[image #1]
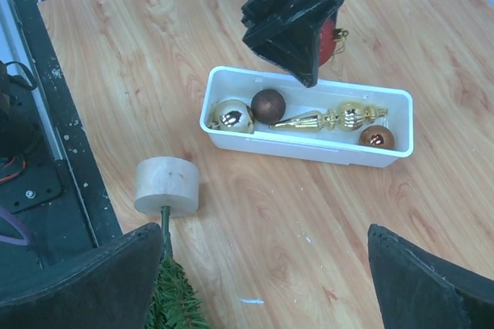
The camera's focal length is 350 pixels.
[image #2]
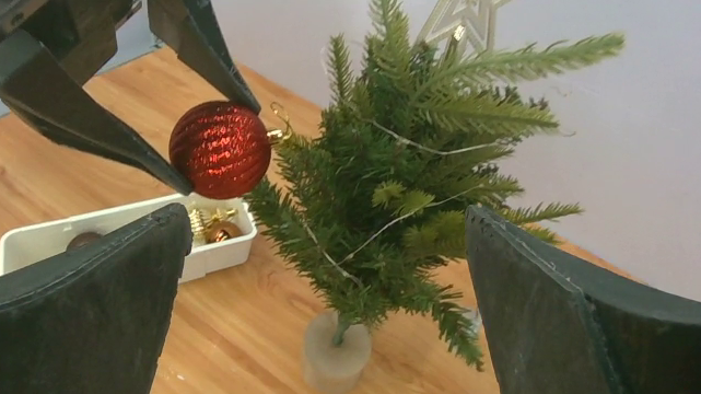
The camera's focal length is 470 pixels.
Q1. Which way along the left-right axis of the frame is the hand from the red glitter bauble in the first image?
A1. left

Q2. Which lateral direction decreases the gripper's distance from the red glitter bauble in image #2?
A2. left

